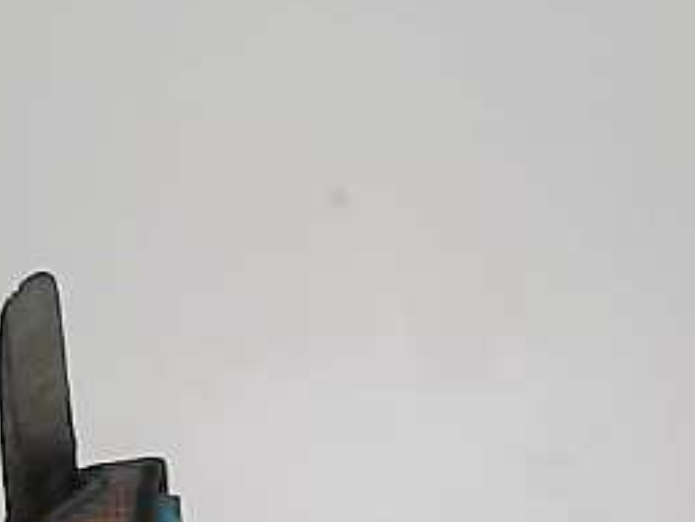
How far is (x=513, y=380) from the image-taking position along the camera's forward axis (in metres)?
0.296

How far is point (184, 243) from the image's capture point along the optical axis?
309mm

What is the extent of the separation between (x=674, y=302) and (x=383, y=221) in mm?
50

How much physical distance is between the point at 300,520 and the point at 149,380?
3.4cm

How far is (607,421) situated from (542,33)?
7.1 cm

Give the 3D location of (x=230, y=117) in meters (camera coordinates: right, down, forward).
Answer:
(-0.020, -0.025, 0.318)

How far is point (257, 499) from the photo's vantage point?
0.956ft

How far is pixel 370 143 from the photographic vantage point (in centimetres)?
31.4

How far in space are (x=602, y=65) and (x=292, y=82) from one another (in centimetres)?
5.3

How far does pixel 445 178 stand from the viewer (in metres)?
0.310

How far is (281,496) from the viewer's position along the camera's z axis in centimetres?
29.1

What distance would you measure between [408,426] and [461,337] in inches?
0.68

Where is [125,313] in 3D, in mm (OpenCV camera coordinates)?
(-36, 9, 305)

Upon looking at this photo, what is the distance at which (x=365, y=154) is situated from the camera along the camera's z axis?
0.313 metres

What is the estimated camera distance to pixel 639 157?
12.19 inches

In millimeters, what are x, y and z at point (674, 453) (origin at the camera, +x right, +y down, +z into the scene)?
(52, 31, 290)

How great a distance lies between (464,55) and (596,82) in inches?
0.91

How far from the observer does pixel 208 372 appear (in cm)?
30.0
